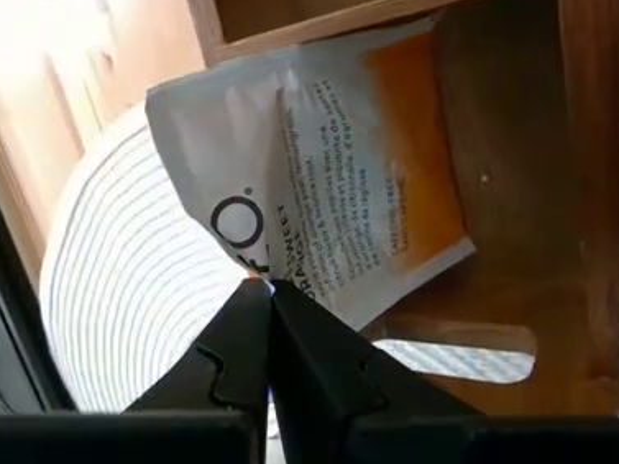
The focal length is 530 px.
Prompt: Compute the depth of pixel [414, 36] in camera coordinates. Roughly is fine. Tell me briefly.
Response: Estimated at 0.13 metres.

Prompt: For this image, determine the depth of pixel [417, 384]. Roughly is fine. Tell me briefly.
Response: Around 0.07 metres.

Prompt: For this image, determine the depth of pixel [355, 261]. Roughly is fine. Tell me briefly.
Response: Depth: 0.13 metres.

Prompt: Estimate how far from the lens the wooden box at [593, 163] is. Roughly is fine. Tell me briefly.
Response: It's 0.09 metres away.

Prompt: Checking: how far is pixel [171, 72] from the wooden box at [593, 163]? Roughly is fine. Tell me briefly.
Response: I'd say 0.14 metres.

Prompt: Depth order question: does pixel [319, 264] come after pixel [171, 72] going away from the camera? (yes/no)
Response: No.

